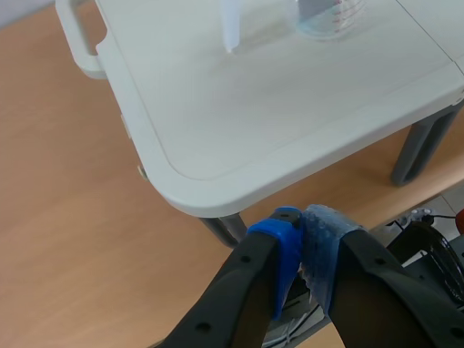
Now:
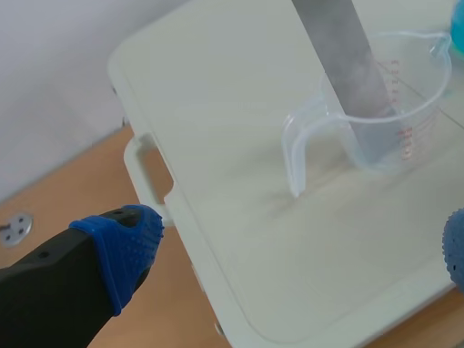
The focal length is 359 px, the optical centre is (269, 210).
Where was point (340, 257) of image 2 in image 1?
[263, 110]
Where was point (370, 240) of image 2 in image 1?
[293, 97]
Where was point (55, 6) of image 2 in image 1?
out of view
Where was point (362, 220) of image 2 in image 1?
[289, 79]
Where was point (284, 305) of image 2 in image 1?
[204, 149]
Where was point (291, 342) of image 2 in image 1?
[207, 180]
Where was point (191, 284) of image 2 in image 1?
[131, 164]
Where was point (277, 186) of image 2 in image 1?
[213, 43]
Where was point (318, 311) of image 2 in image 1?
[236, 155]
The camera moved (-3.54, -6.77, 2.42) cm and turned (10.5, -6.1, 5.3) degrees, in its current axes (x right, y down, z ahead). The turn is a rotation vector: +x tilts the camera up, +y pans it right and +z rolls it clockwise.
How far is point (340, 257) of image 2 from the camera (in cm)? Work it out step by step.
Match in image 1: (263, 110)
Lens distortion: small
Corrected for the turn = (263, 110) rotated by (-10.5, 6.1, -5.3) degrees = (295, 177)
Shift in y = 177 - 257 = -80 px
Pixels from centre = 177 - 210 = -33 px
Depth = (focal length · move down - pixels from centre · move ahead) / shift = (359 · (-6.77) - (-33) · 2.42) / (-80) = (-2430.43 - (-79.86)) / (-80) = -2350.57 / (-80) = 29.4 cm
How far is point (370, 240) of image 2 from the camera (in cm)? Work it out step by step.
Match in image 1: (293, 97)
Lens distortion: small
Corrected for the turn = (293, 97) rotated by (-10.5, 6.1, -5.3) degrees = (323, 162)
Shift in y = 162 - 240 = -78 px
Pixels from centre = 162 - 210 = -48 px
Depth = (focal length · move down - pixels from centre · move ahead) / shift = (359 · (-6.77) - (-48) · 2.42) / (-78) = (-2430.43 - (-116.16)) / (-78) = -2314.27 / (-78) = 29.7 cm
